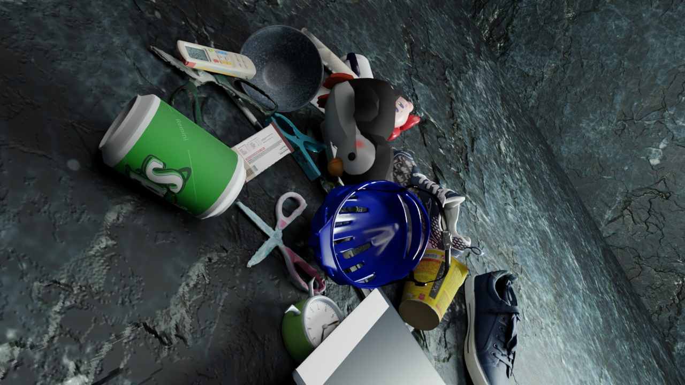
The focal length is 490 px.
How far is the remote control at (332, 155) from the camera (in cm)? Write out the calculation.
Edge pixels: (321, 122), (334, 187)
Physical size parallel to the image plane ≈ 11.9 cm
Size in pixels = √((334 − 321)² + (187 − 122)²) = 66 px
Depth = focal length × physical size ÷ size in pixels = 490 × 11.9 ÷ 66 = 88.3 cm
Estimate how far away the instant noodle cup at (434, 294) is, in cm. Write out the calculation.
Edge pixels: (452, 256), (411, 326)
Physical size parallel to the image plane ≈ 13.6 cm
Size in pixels = √((452 − 411)² + (326 − 256)²) = 81 px
Depth = focal length × physical size ÷ size in pixels = 490 × 13.6 ÷ 81 = 82.3 cm
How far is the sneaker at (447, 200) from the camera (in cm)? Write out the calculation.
Edge pixels: (400, 150), (456, 256)
Physical size parallel to the image plane ≈ 23.0 cm
Size in pixels = √((456 − 400)² + (256 − 150)²) = 120 px
Depth = focal length × physical size ÷ size in pixels = 490 × 23.0 ÷ 120 = 93.9 cm
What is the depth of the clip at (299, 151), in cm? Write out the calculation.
Edge pixels: (272, 114), (320, 174)
Physical size parallel to the image plane ≈ 12.2 cm
Size in pixels = √((320 − 272)² + (174 − 114)²) = 77 px
Depth = focal length × physical size ÷ size in pixels = 490 × 12.2 ÷ 77 = 77.6 cm
